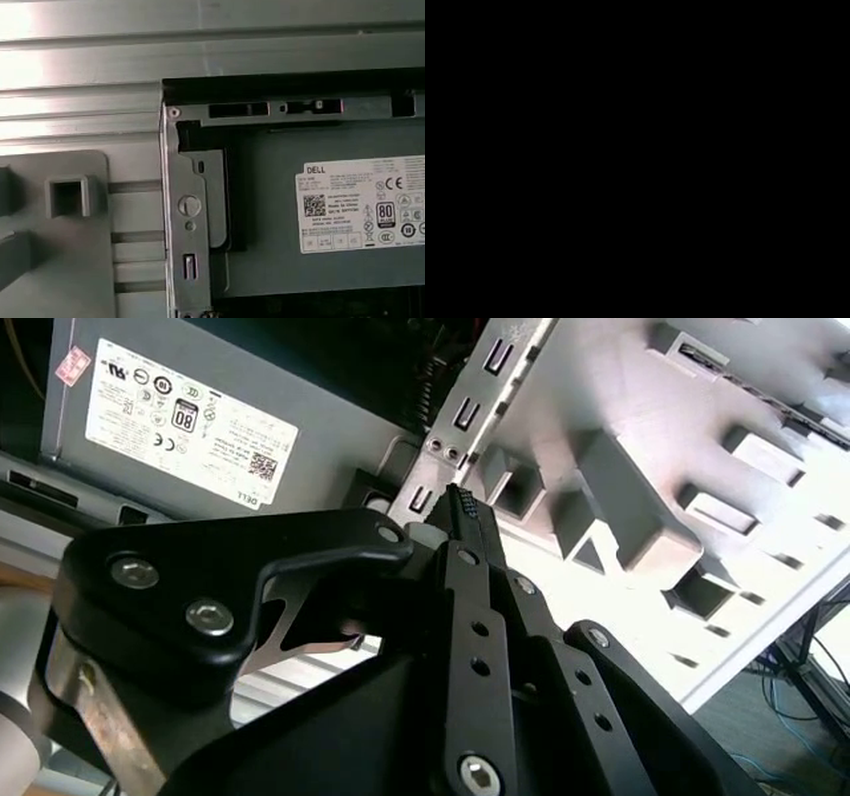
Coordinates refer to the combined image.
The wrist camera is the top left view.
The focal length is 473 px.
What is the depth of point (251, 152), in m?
0.22
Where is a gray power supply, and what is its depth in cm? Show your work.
Pixel: (344, 214)
Opposite edges: (342, 124), (352, 288)
Apparent size = √((352 - 342)² + (288 - 124)²) = 164 px
Real size ≈ 7.7 cm
Distance = focal length · real size / apparent size = 473 · 7.7 / 164 = 22.2 cm
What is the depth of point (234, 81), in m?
0.21
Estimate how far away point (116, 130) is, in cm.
37.7
